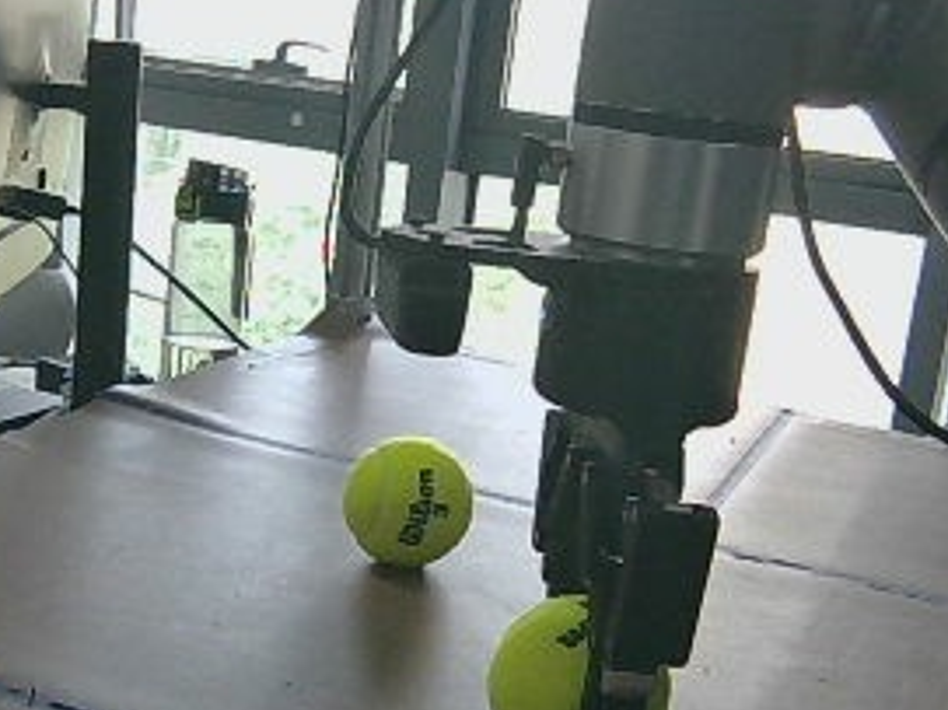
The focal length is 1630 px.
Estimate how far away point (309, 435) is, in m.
1.09
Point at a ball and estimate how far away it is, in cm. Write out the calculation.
Location: (407, 501)
Opposite edges: (344, 501), (470, 501)
Apparent size = 470 − 344 = 126 px
True size ≈ 6.4 cm
Depth = focal length × true size / apparent size = 1630 × 6.4 / 126 = 82.8 cm
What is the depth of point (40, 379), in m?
1.49
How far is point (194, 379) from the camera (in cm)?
120.3
